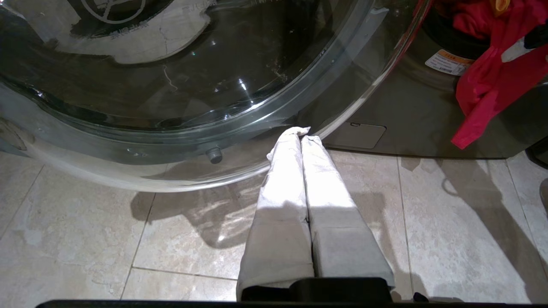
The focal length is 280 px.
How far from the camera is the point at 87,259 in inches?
26.75

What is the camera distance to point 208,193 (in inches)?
30.34

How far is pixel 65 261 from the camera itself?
26.63 inches

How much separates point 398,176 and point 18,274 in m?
1.025

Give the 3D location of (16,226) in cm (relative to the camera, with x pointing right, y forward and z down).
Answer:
(-68.0, 71.6, 18.4)

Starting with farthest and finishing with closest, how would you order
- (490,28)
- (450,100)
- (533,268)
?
(533,268)
(450,100)
(490,28)

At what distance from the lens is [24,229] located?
713 mm

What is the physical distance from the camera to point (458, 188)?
0.795m

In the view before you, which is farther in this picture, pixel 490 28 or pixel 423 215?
pixel 423 215

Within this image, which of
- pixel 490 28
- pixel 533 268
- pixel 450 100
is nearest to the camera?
pixel 490 28

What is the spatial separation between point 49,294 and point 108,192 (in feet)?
0.877

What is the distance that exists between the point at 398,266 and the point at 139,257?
25.58 inches

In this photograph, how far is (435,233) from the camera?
28.72 inches

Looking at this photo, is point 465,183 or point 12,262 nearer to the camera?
point 12,262

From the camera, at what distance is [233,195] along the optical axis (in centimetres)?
77.2

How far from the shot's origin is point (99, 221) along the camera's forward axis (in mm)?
726

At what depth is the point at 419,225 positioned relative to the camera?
739 mm

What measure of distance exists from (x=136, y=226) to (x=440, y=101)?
805 millimetres

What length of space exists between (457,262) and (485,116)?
378 millimetres

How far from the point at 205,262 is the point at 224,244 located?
62 mm

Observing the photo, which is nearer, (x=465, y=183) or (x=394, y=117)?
(x=394, y=117)

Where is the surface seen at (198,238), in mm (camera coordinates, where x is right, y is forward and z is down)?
(-198, 711, 212)

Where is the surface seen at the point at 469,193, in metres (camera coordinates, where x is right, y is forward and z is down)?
(0.565, 0.788, 0.108)
